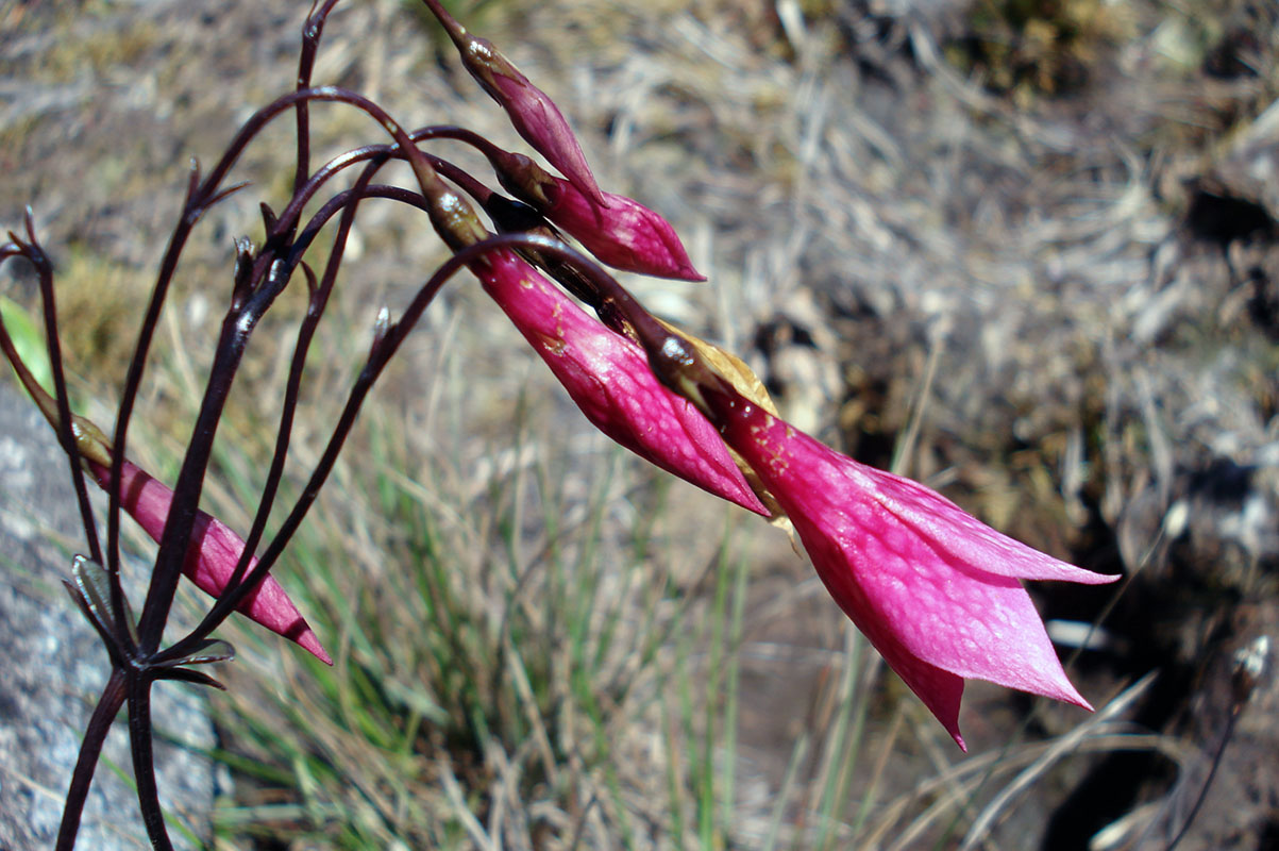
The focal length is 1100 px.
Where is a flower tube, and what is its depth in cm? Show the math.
Location: (911, 568)
Endpoints: (704, 391), (1088, 706)
Apparent size = √((1088 − 704)² + (706 − 391)²) = 497 px
Real size ≈ 4.0 cm
Depth = focal length × real size ÷ apparent size = 1100 × 4.0 ÷ 497 = 8.9 cm
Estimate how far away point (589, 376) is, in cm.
9.1
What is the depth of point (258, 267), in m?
0.092
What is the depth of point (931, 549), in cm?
8.8
